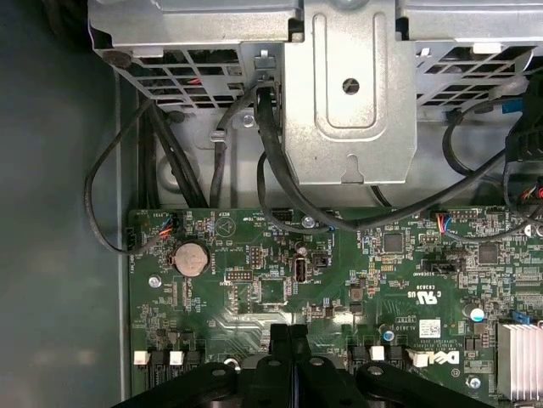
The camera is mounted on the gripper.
Quick check: width of the coin battery at (191, 257)? Measure in centimeters.

Around 2.1 centimetres, I'd say.

How far off is the coin battery at (191, 257) from whoever took this picture? Measure in centimeters.

That's 20.0 centimetres.

